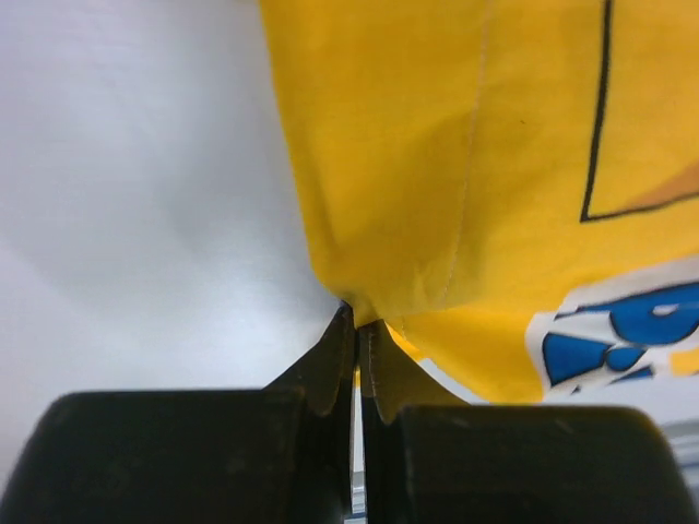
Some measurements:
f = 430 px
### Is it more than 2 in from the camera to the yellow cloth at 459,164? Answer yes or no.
Yes.

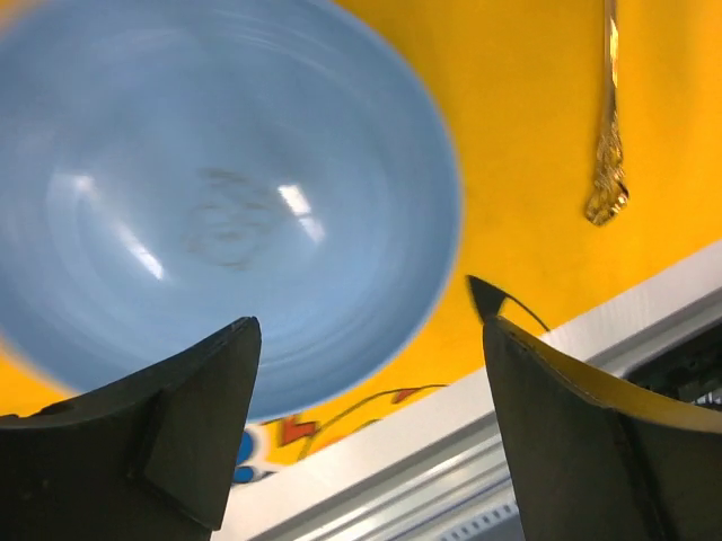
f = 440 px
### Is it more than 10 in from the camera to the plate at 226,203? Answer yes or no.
No.

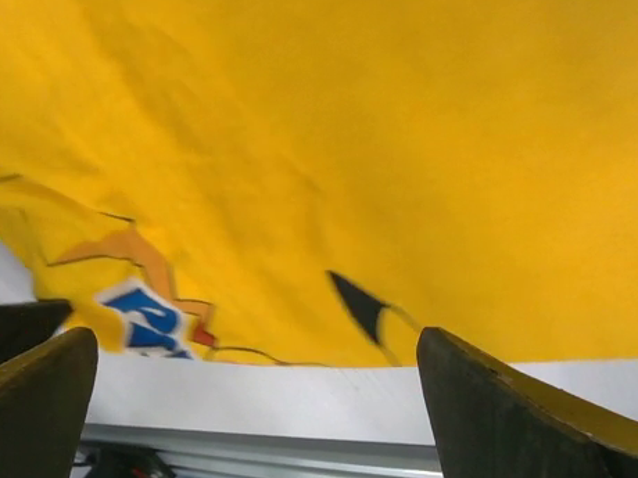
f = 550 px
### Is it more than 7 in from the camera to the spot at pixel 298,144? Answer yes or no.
Yes.

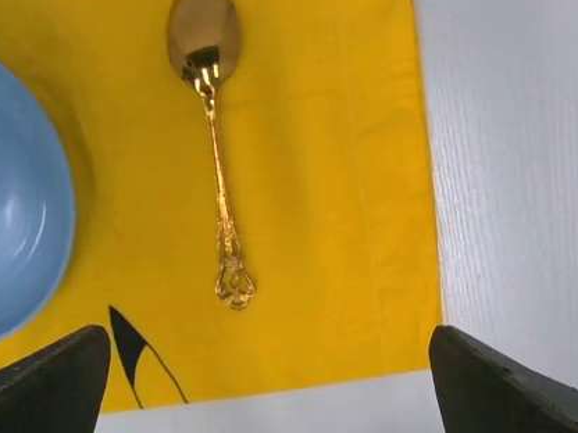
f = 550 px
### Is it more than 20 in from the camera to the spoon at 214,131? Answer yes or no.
No.

